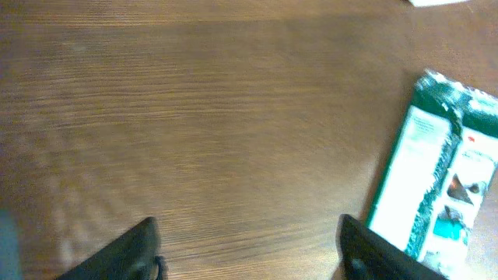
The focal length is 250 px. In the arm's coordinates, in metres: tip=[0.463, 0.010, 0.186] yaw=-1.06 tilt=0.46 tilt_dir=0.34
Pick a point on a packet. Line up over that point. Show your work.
Packet: at (443, 160)
Spot straight below the gripper: (235, 168)
Gap right in the picture ≈ 0.261 m
Gap up in the picture ≈ 0.008 m
Picture right, in the arm's axes = (cos(yaw), sin(yaw)) = (cos(-1.06), sin(-1.06)) = (0.489, -0.872)
Picture up, in the arm's axes = (-sin(yaw), cos(yaw)) = (0.872, 0.489)
Move = gap right × picture right + gap up × picture up = 0.261 × (0.489, -0.872) + 0.008 × (0.872, 0.489) = (0.135, -0.224) m
Goal = tip + move = (0.463, 0.010) + (0.135, -0.224) = (0.598, -0.214) m
Distance to move = √(0.135² + (-0.224)²) = 0.262 m
Lined up before moving (within 0.02 m)? 0.262 ≥ 0.02, so no
